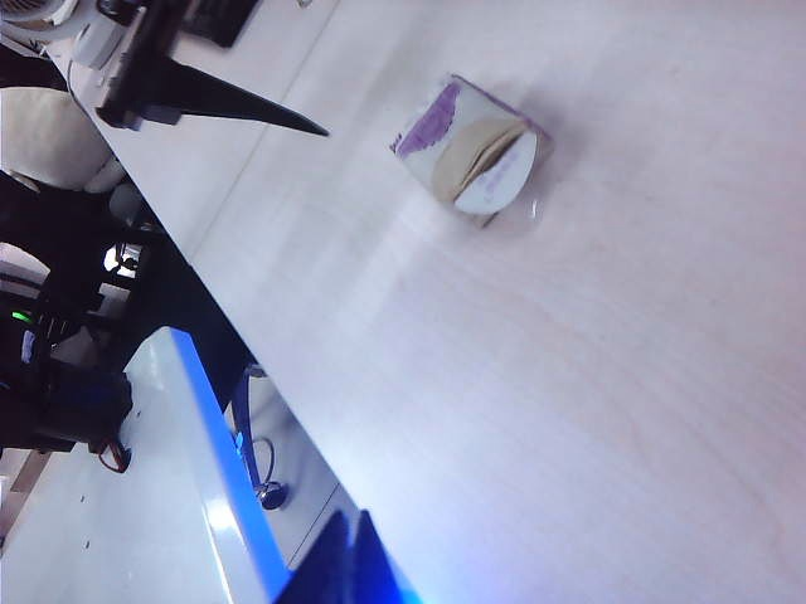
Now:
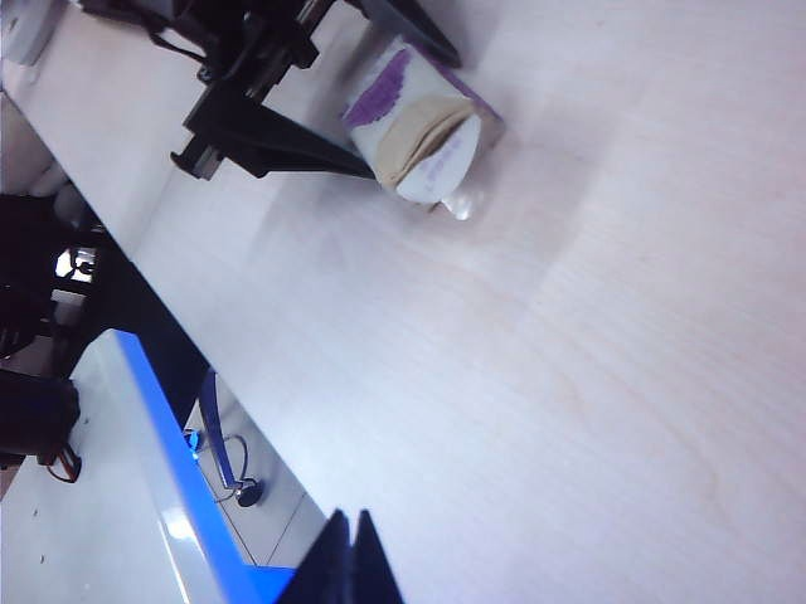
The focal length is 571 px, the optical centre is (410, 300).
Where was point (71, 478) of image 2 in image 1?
[120, 468]
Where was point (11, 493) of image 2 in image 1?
[59, 478]
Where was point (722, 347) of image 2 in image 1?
[792, 397]
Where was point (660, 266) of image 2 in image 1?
[730, 309]
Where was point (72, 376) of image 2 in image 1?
[126, 370]
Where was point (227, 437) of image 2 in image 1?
[255, 439]
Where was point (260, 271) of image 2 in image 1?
[316, 281]
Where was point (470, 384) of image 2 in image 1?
[525, 411]
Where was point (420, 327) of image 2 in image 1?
[476, 350]
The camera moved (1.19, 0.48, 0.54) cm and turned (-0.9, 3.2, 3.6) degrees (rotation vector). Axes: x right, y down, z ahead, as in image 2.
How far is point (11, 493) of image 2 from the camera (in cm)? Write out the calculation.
Same point in image 1: (59, 478)
Lens distortion: small
Without the rotation = (59, 478) rotated by (0.9, -3.2, -3.6) degrees = (28, 498)
Parallax in x = 28 - 11 = 17 px
Pixels from centre = 28 - 410 = -382 px
Depth = (focal length × move right - pixels from centre × move ahead) / parallax = (571 × 1.19 - (-382) × 0.54) / 17 = (679.49 - (-206.28)) / 17 = 885.77 / 17 = 52.1 cm
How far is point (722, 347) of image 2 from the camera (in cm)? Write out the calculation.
Same point in image 1: (792, 397)
Lens distortion: small
Without the rotation = (792, 397) rotated by (0.9, -3.2, -3.6) degrees = (751, 362)
Parallax in x = 751 - 722 = 29 px
Pixels from centre = 751 - 410 = 341 px
Depth = (focal length × move right - pixels from centre × move ahead) / parallax = (571 × 1.19 - 341 × 0.54) / 29 = (679.49 - 184.14) / 29 = 495.35 / 29 = 17.1 cm
